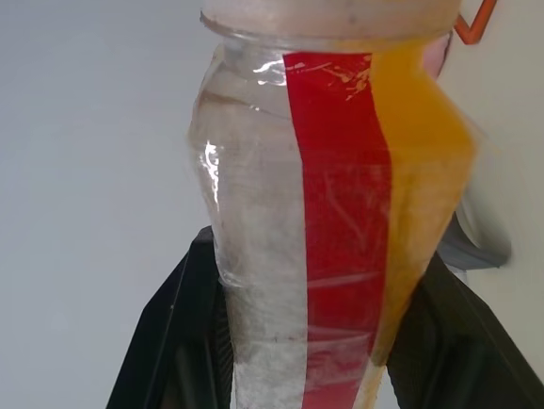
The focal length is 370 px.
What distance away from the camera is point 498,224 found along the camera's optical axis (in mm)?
421

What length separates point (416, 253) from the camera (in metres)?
0.064

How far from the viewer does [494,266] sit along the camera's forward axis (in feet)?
1.391

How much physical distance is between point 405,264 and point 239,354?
39mm

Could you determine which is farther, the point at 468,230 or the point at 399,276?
the point at 468,230

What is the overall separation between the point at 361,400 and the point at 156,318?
0.163ft

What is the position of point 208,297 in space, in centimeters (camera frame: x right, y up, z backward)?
(-1.1, -1.6, -6.6)

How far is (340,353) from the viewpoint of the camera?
72mm

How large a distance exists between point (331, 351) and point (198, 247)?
0.033 meters

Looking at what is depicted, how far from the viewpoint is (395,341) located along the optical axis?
7.7cm

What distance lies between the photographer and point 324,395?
0.080 metres

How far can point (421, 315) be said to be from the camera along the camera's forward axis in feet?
0.215

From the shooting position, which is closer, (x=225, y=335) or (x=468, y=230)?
(x=225, y=335)

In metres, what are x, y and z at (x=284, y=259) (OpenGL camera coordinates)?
(0.002, -0.009, -0.063)

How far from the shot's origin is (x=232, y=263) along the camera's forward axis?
67 mm

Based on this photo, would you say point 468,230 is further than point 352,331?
Yes

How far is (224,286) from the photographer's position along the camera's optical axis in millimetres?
71

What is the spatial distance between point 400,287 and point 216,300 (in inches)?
1.28

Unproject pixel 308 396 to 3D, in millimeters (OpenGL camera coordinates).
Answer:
(8, -41, -80)

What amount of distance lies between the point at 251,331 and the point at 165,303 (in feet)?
0.060

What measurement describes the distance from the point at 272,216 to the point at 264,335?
2.7 cm
